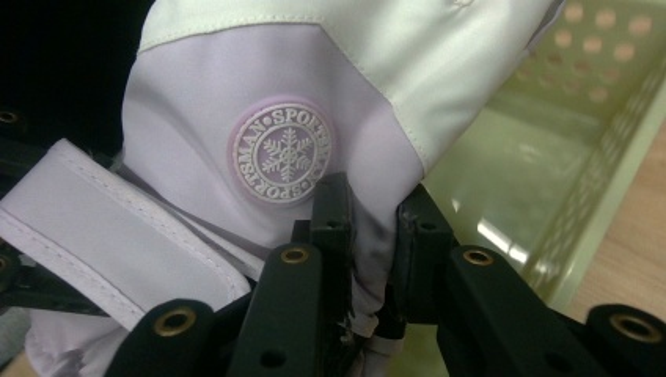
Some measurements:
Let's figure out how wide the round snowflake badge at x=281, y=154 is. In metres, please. approximately 0.025 metres
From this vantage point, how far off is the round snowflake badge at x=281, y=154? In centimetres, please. approximately 8.5 centimetres
